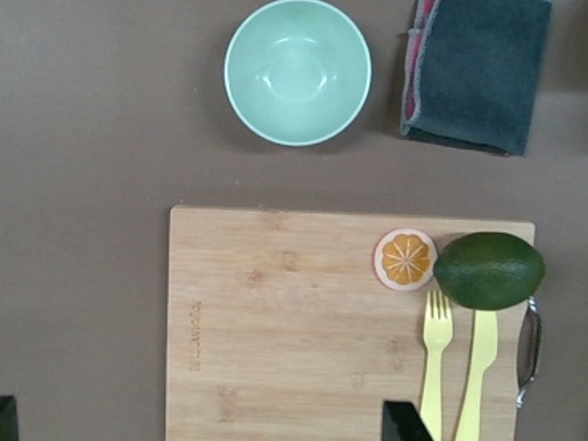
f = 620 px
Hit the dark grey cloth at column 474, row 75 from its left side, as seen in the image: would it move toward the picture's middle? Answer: No
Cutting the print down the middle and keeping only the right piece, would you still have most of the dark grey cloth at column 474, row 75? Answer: Yes
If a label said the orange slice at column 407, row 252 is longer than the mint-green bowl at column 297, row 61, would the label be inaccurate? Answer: Yes
